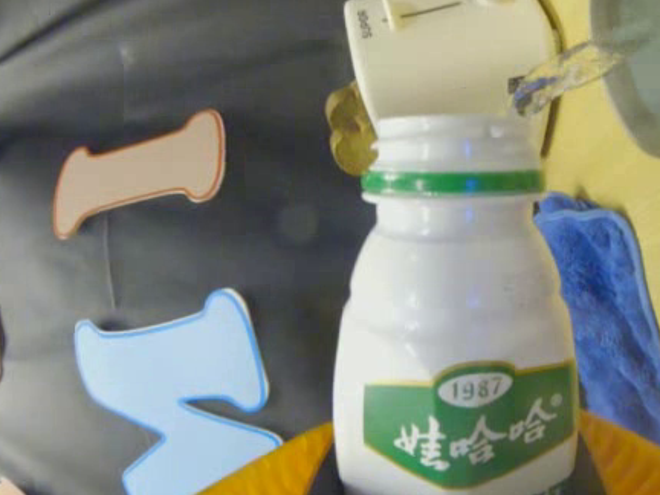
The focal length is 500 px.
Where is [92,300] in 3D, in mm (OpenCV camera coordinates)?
(-364, 94, 681)

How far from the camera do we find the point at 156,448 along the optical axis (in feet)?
1.99

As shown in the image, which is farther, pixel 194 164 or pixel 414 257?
pixel 194 164

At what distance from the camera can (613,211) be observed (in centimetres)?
34.0

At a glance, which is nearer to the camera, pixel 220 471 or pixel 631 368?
pixel 631 368

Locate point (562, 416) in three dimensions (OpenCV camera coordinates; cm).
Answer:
(4.8, 4.3, 9.3)

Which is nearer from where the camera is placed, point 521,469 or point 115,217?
point 521,469

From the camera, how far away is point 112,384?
0.64 metres

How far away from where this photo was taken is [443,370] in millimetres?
88

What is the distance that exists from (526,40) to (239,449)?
60.6 centimetres

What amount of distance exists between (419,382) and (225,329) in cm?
55.4

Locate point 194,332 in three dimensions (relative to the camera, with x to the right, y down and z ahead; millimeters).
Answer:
(-181, 125, 623)

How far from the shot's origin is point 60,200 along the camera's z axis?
2.446 feet

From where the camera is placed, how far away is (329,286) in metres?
0.60

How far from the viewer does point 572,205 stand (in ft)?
1.28

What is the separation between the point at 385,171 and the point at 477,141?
2.0 centimetres

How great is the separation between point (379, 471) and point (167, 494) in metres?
0.65

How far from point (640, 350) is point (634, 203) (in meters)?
0.14

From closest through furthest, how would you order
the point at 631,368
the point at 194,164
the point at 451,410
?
the point at 451,410 → the point at 631,368 → the point at 194,164

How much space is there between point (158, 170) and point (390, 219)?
0.68 meters

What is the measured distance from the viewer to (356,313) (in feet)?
0.34

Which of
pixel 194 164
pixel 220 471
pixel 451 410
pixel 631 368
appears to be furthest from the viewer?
pixel 194 164

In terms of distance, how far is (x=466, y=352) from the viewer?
0.09 metres
